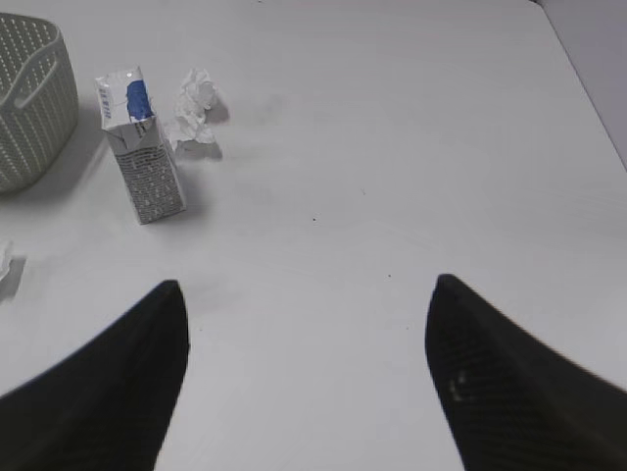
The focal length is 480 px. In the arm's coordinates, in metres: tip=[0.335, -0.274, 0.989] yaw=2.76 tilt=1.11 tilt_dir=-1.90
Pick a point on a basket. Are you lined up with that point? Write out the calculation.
Basket: pixel (37, 85)
Spot straight below the gripper: below the picture
Offset right in the picture ≈ -0.225 m
Offset up in the picture ≈ 0.273 m
Picture right, in the arm's axes = (cos(yaw), sin(yaw)) = (cos(2.76), sin(2.76)) = (-0.928, 0.372)
Picture up, in the arm's axes = (-sin(yaw), cos(yaw)) = (-0.372, -0.928)
Move = offset right · picture right + offset up · picture up = -0.225 · (-0.928, 0.372) + 0.273 · (-0.372, -0.928) = (0.107, -0.337) m
New position = tip + move = (0.335, -0.274) + (0.107, -0.337) = (0.442, -0.611) m
Distance to move = √(0.107² + (-0.337)²) = 0.354 m
Lined up (within 0.02 m)? 0.354 ≥ 0.02, so no
